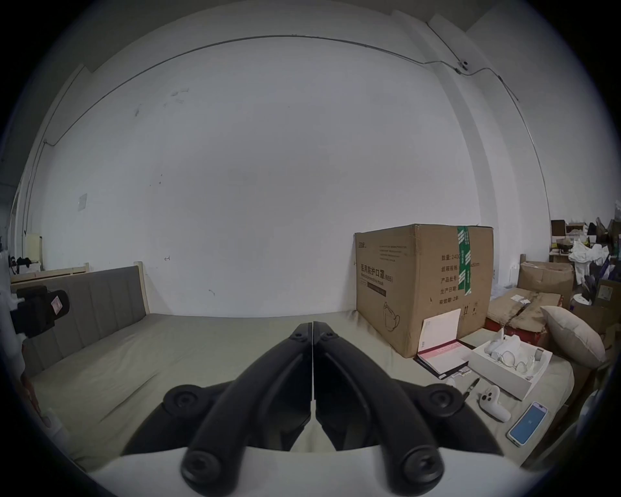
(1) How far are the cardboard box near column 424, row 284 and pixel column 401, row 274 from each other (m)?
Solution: 0.105 metres.
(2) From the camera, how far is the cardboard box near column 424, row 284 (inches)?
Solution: 21.5 inches.
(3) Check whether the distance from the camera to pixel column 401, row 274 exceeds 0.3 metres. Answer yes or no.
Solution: Yes.
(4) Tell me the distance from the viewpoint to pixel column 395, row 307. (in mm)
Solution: 667 millimetres.
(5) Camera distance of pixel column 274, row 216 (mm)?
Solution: 1087 millimetres.
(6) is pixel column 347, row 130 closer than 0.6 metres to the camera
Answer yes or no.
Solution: No.
